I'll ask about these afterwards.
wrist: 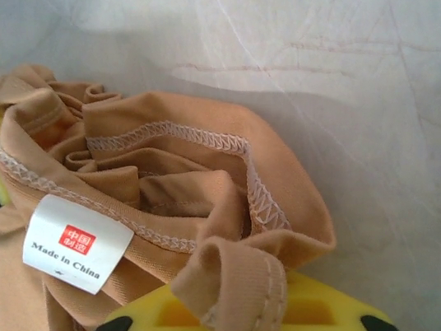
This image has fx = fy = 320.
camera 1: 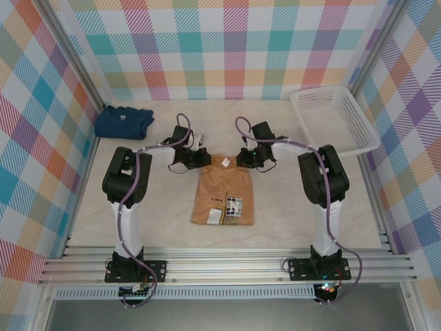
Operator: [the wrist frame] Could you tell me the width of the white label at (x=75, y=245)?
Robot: That'd be about 3 cm.
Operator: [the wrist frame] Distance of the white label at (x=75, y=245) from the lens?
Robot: Looks like 10 cm.
